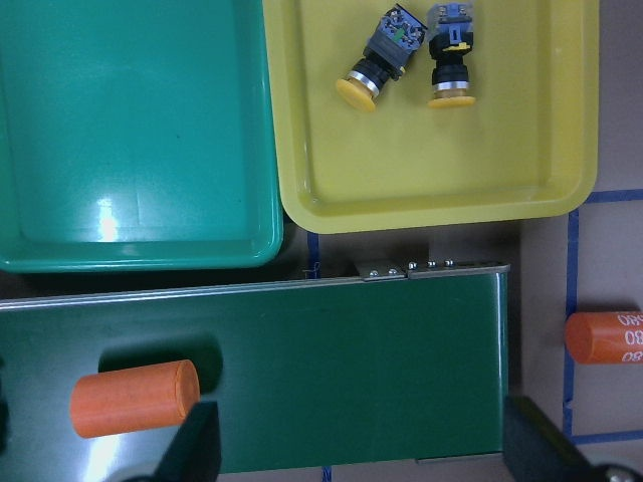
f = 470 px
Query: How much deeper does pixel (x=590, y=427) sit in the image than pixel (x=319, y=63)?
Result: About 66 mm
